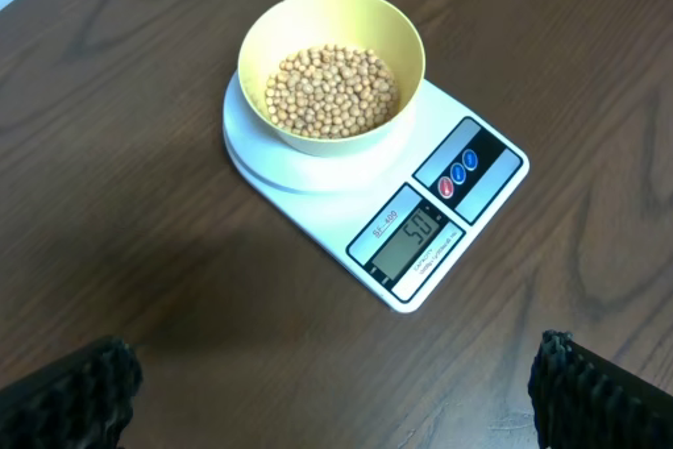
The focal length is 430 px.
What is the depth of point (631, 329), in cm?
28.4
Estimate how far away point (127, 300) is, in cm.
30.6
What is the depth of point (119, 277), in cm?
31.3
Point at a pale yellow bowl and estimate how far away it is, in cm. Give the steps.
Location: (332, 15)
Edges: (257, 111), (413, 26)
Span in the image = sqrt((413 - 257)**2 + (111 - 26)**2) = 178 px
Physical span ~ 11.7 cm
Distance = focal length * physical span / span in the image = 430 * 11.7 / 178 = 28.3 cm
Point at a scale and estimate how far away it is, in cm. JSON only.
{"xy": [394, 204], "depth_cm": 30.0}
